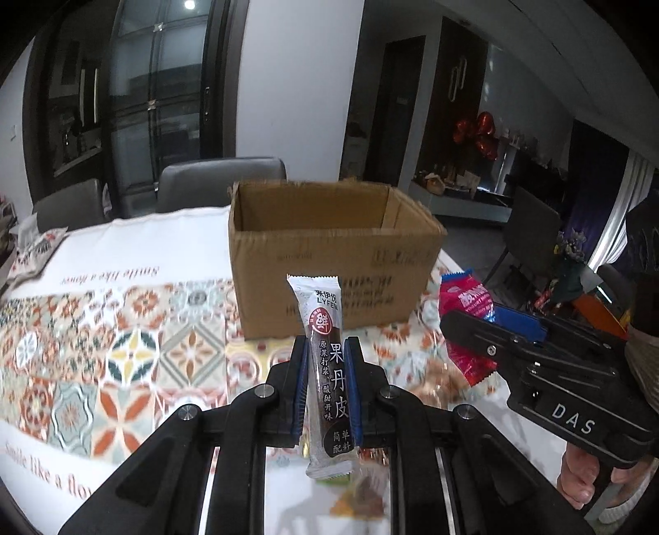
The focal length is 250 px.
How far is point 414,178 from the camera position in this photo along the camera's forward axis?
7.828 feet

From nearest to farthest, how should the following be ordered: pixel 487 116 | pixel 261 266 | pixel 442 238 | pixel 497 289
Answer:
pixel 261 266 < pixel 442 238 < pixel 497 289 < pixel 487 116

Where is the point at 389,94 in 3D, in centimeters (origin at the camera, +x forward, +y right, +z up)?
(255.2, 80.5, 239.4)

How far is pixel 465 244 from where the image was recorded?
2.253 meters

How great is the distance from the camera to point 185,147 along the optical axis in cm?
113.5

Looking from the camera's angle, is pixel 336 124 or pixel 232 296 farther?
pixel 336 124

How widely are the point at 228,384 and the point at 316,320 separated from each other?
19.9cm

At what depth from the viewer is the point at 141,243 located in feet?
1.456

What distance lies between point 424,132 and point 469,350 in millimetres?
2636

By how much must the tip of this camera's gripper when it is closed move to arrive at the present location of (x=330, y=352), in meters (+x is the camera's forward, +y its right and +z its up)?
(-0.017, 0.002, 0.002)

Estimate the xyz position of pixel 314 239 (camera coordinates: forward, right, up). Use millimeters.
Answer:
(225, -11, 36)

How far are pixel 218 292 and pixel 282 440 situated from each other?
33.6 cm

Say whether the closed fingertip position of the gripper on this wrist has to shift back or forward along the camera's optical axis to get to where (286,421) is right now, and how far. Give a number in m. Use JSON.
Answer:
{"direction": "back", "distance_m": 0.062}

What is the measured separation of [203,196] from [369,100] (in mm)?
3380

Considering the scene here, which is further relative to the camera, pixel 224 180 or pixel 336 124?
pixel 336 124

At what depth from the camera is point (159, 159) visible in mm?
1122

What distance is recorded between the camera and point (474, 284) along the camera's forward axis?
144 mm

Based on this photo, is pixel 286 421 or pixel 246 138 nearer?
pixel 286 421

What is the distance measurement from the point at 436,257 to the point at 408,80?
2997 millimetres

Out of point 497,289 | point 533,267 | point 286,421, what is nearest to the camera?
point 286,421

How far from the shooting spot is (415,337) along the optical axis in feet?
1.114

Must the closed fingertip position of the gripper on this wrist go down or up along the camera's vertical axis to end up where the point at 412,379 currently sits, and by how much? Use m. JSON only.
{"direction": "down", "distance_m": 0.089}

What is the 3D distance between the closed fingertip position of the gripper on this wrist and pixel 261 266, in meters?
0.125

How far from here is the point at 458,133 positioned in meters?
2.017

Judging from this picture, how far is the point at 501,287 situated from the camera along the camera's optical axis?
5.642ft

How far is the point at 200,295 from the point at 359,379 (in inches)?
13.28

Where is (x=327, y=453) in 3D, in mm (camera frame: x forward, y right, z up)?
(89, 0, -73)
